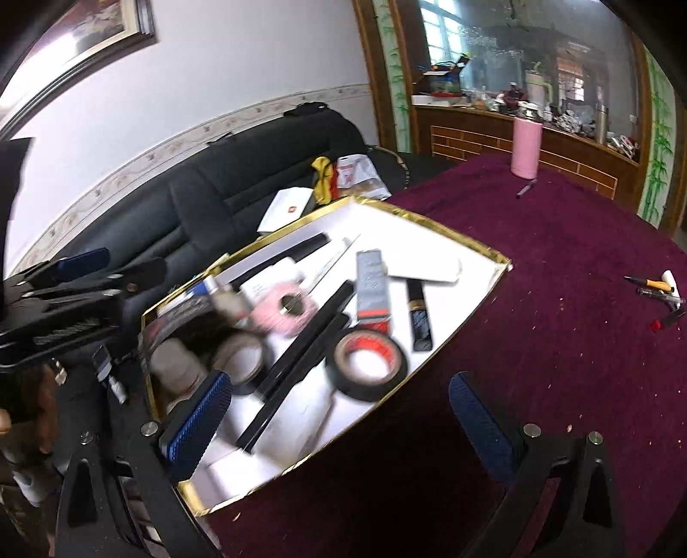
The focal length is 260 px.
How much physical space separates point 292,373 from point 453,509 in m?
0.156

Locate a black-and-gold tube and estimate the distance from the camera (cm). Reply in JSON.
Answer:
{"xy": [418, 317], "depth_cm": 20.9}

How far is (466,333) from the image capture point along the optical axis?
0.707 feet

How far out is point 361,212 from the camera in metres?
0.343

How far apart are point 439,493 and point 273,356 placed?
17.2 cm

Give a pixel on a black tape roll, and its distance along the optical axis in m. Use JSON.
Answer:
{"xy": [367, 365], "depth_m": 0.204}

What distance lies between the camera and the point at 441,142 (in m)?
1.138

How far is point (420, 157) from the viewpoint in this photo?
118.3cm

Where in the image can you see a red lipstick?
(656, 326)

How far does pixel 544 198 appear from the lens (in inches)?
14.61

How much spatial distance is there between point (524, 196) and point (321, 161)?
953 mm

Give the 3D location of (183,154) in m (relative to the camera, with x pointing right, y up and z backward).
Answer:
(-0.718, 0.654, -0.926)

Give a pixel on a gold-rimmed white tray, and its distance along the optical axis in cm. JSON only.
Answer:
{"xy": [429, 223], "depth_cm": 27.0}

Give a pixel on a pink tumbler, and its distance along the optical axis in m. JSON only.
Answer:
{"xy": [526, 145], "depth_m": 0.388}

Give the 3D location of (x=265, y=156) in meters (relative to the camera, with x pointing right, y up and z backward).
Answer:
(-0.326, 0.617, -1.008)

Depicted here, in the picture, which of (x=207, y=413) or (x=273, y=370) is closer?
(x=207, y=413)

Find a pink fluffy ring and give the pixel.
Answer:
(285,309)

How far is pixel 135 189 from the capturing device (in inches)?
32.30

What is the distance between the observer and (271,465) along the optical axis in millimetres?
152

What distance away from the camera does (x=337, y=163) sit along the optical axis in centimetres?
109.3

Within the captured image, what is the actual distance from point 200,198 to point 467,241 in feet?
3.206

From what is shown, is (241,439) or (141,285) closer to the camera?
(141,285)

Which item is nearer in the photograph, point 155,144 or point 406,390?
point 406,390
